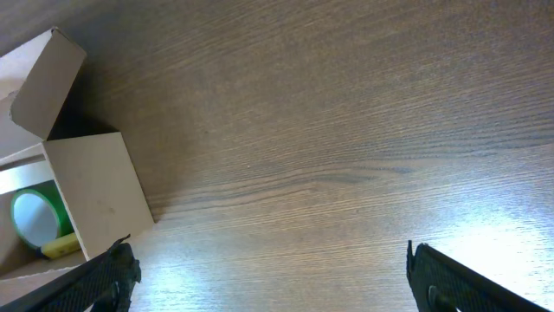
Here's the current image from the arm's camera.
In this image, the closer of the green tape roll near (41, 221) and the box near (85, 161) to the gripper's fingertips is the box.
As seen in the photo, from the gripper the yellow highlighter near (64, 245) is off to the left.
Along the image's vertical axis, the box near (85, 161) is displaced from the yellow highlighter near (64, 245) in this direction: up.
